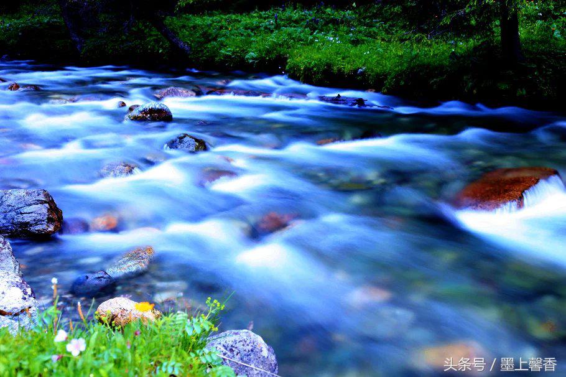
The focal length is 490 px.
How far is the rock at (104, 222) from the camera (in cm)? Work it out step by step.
Endpoints: (90, 224), (118, 221)
Actual size ~ 28.5 cm
Size in pixels = sqrt((118 - 90)**2 + (224 - 221)**2) = 28 px
Distance = focal length * actual size / size in pixels = 490 * 28.5 / 28 = 498.8 cm
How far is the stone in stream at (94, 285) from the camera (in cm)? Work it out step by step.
Endpoints: (70, 290), (114, 279)
Actual size ~ 33.0 cm
Size in pixels = sqrt((114 - 70)**2 + (290 - 279)**2) = 45 px
Distance = focal length * actual size / size in pixels = 490 * 33.0 / 45 = 359.3 cm
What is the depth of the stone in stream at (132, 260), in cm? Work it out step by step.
Endpoints: (105, 271), (154, 252)
Actual size ~ 41.9 cm
Size in pixels = sqrt((154 - 105)**2 + (271 - 252)**2) = 53 px
Distance = focal length * actual size / size in pixels = 490 * 41.9 / 53 = 387.4 cm
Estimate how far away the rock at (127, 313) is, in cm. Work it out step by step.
Endpoints: (94, 312), (160, 312)
Actual size ~ 39.3 cm
Size in pixels = 160 - 94 = 66 px
Distance = focal length * actual size / size in pixels = 490 * 39.3 / 66 = 291.8 cm
